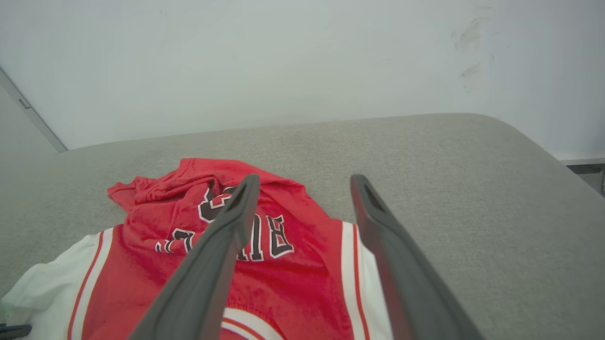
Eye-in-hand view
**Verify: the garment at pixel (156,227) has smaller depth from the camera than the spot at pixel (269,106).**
yes

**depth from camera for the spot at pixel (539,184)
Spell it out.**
eleven inches

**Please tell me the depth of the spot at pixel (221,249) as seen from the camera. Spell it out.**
three inches

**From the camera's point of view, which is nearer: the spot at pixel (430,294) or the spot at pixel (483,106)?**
the spot at pixel (430,294)

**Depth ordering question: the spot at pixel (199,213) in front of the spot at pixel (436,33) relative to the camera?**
yes

